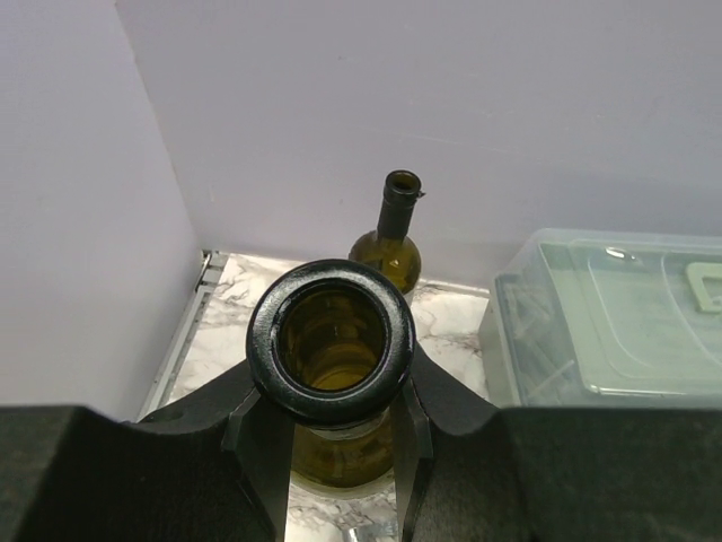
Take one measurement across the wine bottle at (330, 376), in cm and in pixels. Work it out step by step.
True span ≈ 2.9 cm
Edge pixels: (249, 362), (399, 388)
Span in pixels = sqrt((399 - 249)^2 + (388 - 362)^2) = 152 px
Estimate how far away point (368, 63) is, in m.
0.420
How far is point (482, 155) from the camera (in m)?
0.490
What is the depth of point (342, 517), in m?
0.470
